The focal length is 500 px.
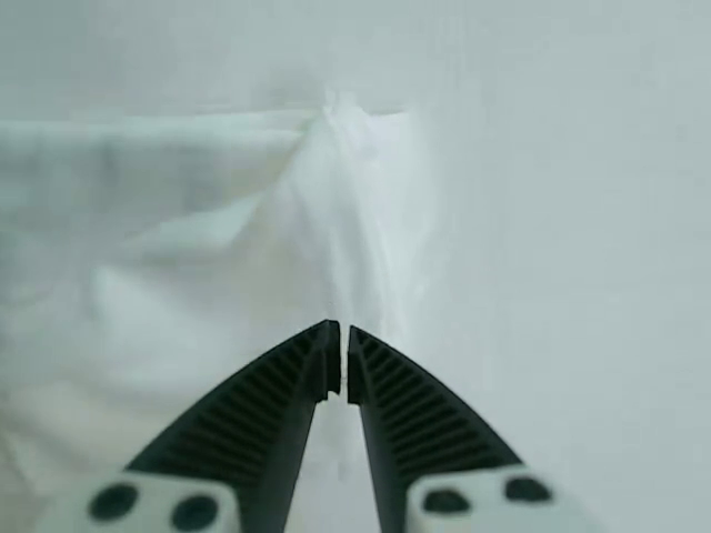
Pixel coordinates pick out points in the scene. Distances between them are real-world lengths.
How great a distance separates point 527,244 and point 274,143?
10.5 centimetres

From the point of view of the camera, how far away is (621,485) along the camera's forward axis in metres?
0.215

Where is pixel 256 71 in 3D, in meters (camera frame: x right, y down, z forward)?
(-0.041, -0.073, 0.188)

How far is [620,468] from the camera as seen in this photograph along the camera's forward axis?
214mm

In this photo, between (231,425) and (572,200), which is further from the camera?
(572,200)

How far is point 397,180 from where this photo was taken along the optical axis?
0.193 meters

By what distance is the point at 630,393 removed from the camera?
0.207m

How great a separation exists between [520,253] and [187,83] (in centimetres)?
14.3

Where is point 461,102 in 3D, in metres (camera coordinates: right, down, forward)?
(0.035, -0.061, 0.188)

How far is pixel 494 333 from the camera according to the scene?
0.204 m

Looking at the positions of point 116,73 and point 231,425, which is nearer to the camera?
point 231,425

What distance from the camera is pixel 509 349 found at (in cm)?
20.5

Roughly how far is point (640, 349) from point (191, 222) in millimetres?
186

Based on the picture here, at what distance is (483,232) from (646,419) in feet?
0.344

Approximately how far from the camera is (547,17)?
0.596 ft

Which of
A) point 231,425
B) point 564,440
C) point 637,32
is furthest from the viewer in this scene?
point 564,440

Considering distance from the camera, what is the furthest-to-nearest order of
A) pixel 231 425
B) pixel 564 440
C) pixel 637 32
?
pixel 564 440
pixel 637 32
pixel 231 425

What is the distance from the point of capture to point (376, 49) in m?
0.185

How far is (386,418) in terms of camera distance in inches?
3.84

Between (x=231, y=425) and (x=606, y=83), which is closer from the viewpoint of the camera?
(x=231, y=425)

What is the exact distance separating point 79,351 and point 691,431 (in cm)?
25.4

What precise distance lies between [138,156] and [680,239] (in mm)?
212

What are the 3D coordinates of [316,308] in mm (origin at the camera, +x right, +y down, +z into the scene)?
(-21, 17, 202)
